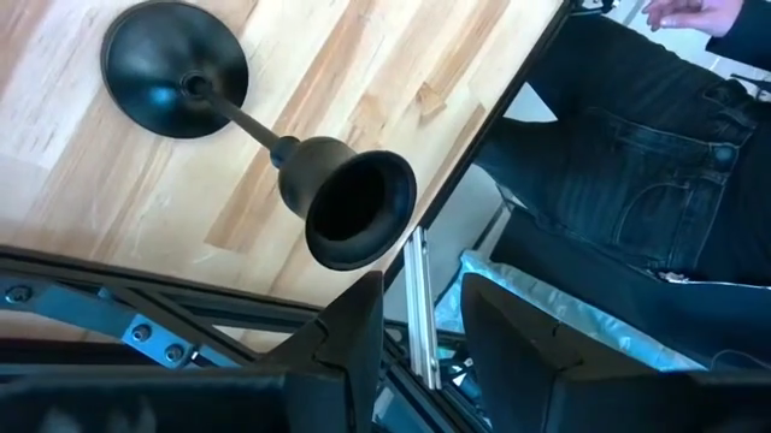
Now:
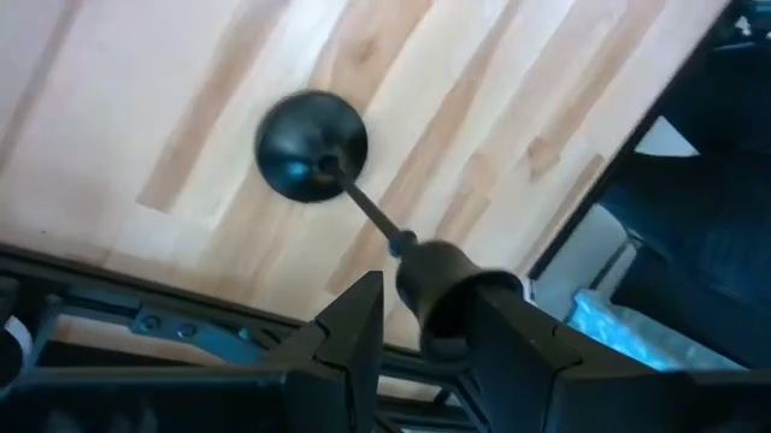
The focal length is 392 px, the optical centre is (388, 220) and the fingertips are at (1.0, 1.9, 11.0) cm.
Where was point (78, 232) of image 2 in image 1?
out of view
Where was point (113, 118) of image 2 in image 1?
out of view
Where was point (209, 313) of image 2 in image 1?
[53, 272]
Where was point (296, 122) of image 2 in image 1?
[156, 32]
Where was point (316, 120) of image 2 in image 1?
[181, 32]
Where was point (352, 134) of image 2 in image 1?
[228, 55]
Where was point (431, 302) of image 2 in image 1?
[314, 193]
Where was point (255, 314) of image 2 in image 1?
[118, 272]
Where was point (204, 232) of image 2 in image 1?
[35, 173]
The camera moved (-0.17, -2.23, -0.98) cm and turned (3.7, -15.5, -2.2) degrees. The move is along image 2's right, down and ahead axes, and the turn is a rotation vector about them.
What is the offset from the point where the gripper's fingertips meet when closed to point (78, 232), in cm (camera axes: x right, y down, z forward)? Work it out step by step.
In image 1: out of view, so can't triangulate
Depth by eye: about 20.7 cm
Right of the camera: about -16.6 cm
Down from the camera: about 0.7 cm
Offset = (right, down, depth) - fingertips = (-16.6, 0.7, 20.7) - (1.0, 1.9, 11.0) = (-17.6, -1.2, 9.7) cm
Between the fingers? no
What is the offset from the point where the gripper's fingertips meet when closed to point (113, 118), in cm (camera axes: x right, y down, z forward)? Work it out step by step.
In image 1: out of view, so can't triangulate
Depth by eye: about 19.1 cm
Right of the camera: about -13.6 cm
Down from the camera: about -5.1 cm
Offset = (right, down, depth) - fingertips = (-13.6, -5.1, 19.1) - (1.0, 1.9, 11.0) = (-14.6, -7.0, 8.1) cm
Between the fingers? no
